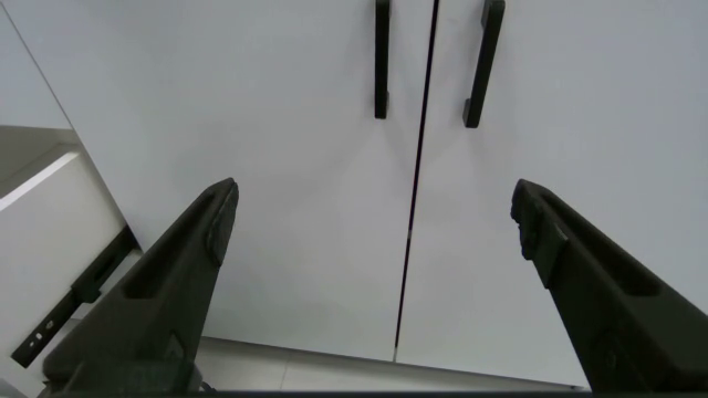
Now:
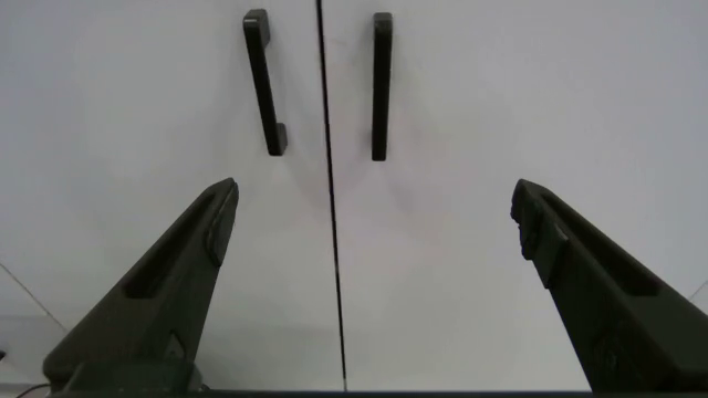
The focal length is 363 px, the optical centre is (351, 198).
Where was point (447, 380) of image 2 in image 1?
[493, 360]
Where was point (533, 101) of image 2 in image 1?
[621, 80]
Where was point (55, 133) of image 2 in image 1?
[186, 90]
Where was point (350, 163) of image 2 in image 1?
[441, 131]
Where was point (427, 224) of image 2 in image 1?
[502, 196]
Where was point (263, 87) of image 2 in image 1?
[383, 54]
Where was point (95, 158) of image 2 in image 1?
[214, 115]
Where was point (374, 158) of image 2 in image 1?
[467, 125]
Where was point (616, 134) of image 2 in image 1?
[699, 116]
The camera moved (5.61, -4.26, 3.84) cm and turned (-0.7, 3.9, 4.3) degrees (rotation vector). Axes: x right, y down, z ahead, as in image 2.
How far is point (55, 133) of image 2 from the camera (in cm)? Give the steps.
In image 1: (186, 90)
Lens distortion: small
Corrected for the turn = (186, 90) rotated by (0.7, -3.9, -4.3) degrees = (146, 95)
Disparity in x = 146 − 55 = 91 px
Pixels from centre = 146 − 351 = -205 px
Depth = (focal length × move right − pixels from centre × move ahead) / disparity = (363 × 5.61 − (-205) × 3.84) / 91 = (2036.43 − (-787.2)) / 91 = 2823.63 / 91 = 31.0 cm
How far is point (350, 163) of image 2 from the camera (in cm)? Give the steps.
In image 1: (441, 131)
Lens distortion: small
Corrected for the turn = (441, 131) rotated by (0.7, -3.9, -4.3) degrees = (410, 122)
Disparity in x = 410 − 350 = 60 px
Pixels from centre = 410 − 351 = 59 px
Depth = (focal length × move right − pixels from centre × move ahead) / disparity = (363 × 5.61 − 59 × 3.84) / 60 = (2036.43 − 226.56) / 60 = 1809.87 / 60 = 30.2 cm
